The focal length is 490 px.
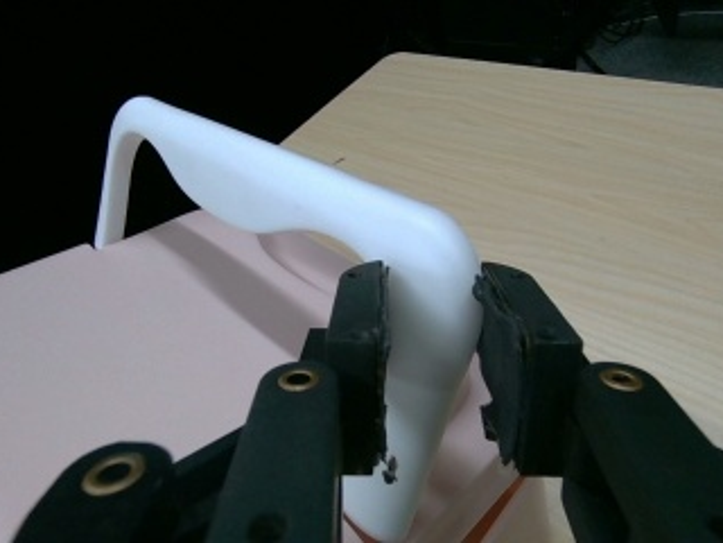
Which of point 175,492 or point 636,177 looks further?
point 636,177

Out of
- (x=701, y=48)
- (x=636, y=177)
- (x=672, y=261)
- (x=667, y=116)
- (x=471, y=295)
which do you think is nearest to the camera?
(x=471, y=295)

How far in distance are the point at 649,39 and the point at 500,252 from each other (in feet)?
5.393

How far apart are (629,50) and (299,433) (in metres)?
1.911

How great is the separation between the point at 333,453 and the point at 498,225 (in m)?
0.376

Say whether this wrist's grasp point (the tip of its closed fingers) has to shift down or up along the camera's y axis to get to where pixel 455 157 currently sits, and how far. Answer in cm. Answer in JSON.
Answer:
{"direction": "up", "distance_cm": 12.0}

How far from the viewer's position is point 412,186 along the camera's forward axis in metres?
0.478

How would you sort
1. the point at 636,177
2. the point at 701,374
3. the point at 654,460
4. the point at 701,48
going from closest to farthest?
the point at 654,460 → the point at 701,374 → the point at 636,177 → the point at 701,48

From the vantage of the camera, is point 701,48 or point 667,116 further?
point 701,48

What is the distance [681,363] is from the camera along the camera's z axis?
28.6 centimetres

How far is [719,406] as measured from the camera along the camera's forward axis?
0.265 metres

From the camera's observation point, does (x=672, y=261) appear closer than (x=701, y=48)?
Yes

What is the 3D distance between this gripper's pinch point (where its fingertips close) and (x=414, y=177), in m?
0.390

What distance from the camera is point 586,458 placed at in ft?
0.214

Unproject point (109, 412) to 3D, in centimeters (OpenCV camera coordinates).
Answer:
(-10.2, 5.8, 20.5)

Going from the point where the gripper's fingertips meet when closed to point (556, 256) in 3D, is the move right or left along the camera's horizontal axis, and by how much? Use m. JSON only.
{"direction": "right", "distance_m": 0.134}

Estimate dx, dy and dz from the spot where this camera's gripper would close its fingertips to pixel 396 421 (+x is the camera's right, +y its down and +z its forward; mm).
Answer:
(-7, 28, 1)

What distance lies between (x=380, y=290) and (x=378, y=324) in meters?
0.014

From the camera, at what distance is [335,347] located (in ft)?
0.241

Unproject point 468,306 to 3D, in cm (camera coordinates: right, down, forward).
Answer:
(2.2, 0.7, 10.1)

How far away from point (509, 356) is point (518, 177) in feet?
1.289

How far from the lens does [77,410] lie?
0.676 ft

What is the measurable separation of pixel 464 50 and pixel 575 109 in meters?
1.208

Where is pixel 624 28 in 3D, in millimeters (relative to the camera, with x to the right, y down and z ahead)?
(922, -851, 1656)

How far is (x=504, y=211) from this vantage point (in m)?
0.416

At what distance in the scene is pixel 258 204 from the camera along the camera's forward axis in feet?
0.556

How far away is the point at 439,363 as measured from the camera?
0.343ft
